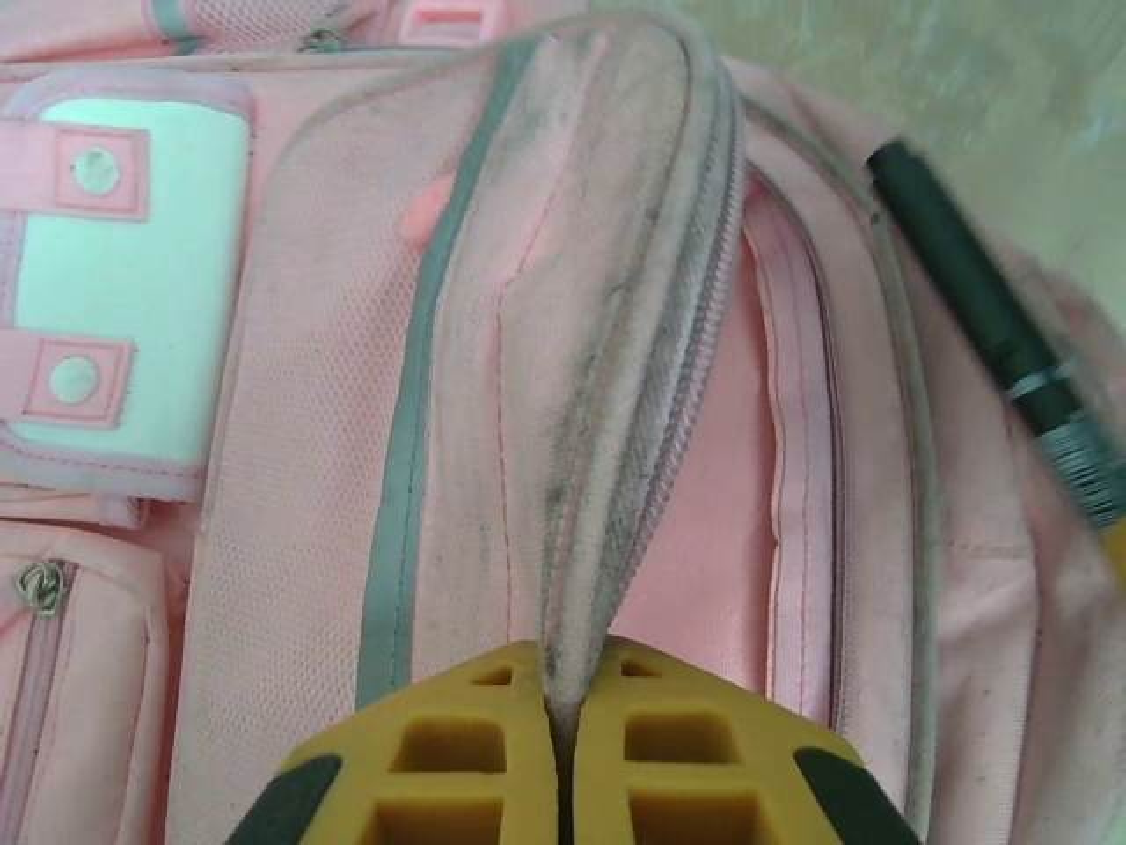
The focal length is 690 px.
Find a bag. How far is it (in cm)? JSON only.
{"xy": [370, 324], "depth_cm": 17.0}
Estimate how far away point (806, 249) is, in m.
0.17
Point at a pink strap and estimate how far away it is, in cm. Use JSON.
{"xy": [60, 168], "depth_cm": 19.0}
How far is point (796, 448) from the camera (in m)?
0.16
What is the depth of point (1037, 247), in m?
0.23
